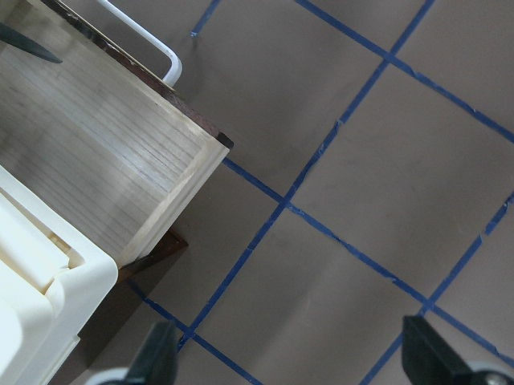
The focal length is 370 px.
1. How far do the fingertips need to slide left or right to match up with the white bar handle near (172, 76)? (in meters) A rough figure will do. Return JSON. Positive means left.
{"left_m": 0.10}
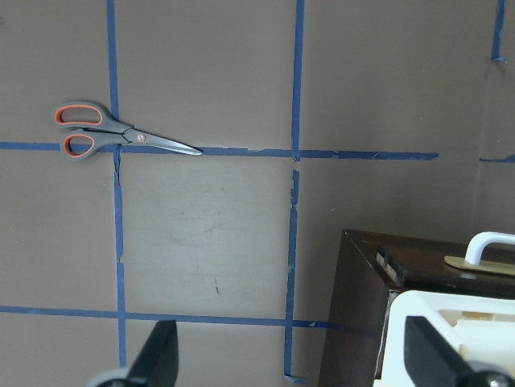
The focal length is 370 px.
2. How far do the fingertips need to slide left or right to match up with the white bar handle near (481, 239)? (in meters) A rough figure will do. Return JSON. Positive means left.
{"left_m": -0.19}
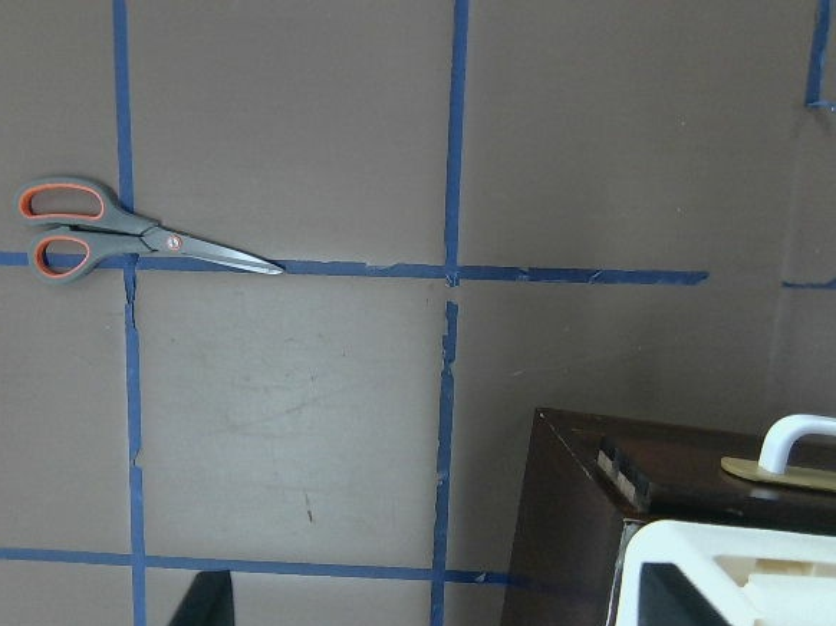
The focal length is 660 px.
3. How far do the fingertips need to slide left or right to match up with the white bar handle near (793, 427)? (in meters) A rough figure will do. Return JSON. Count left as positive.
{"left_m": -0.19}
